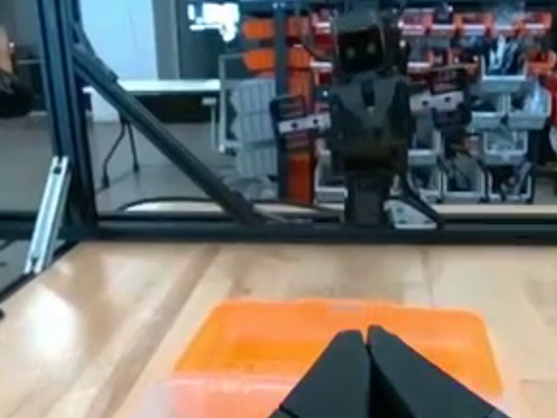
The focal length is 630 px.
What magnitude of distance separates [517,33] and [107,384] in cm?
202.3

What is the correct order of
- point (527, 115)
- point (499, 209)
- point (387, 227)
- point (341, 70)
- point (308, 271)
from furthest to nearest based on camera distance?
point (527, 115)
point (499, 209)
point (387, 227)
point (308, 271)
point (341, 70)

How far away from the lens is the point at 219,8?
4.44 metres

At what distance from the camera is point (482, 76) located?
215.7cm

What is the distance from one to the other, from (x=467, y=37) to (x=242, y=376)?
200.3 cm

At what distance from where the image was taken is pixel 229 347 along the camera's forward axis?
0.49 metres

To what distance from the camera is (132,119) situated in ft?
2.52

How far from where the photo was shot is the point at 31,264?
692mm

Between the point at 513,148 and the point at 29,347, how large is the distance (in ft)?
6.61

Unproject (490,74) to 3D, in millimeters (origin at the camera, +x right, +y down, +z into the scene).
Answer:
(733, -462, 2154)

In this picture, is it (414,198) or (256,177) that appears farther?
(256,177)

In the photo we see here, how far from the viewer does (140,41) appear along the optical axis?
4601 mm

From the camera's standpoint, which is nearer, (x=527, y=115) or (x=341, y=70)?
(x=341, y=70)

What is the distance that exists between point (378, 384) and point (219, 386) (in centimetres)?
31.3

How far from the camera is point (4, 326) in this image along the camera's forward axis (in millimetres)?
561

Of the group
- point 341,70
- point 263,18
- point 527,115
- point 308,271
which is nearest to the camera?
point 341,70

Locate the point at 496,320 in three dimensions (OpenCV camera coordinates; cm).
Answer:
(19.1, 9.8, 53.5)

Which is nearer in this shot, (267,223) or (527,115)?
(267,223)

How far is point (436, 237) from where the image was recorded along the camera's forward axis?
0.73 meters

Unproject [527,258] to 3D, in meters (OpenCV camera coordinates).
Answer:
(0.275, 0.055, 0.677)

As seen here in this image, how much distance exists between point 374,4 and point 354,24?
0.110 feet

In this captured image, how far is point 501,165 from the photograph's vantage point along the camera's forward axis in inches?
88.47

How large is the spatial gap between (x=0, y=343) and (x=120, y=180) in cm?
332.9
